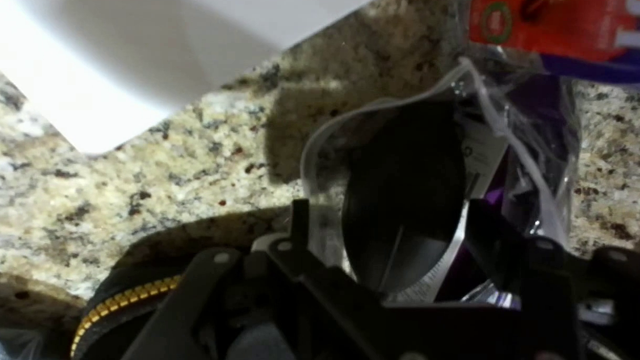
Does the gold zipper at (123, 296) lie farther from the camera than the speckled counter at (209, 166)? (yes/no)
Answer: no
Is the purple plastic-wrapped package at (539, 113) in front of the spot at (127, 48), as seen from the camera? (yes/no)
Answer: no
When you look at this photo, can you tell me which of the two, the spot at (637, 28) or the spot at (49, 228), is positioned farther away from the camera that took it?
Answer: the spot at (49, 228)
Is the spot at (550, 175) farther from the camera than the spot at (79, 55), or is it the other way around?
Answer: the spot at (550, 175)
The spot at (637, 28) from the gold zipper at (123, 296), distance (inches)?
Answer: around 7.3 inches
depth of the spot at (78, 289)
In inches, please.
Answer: around 6.6 inches
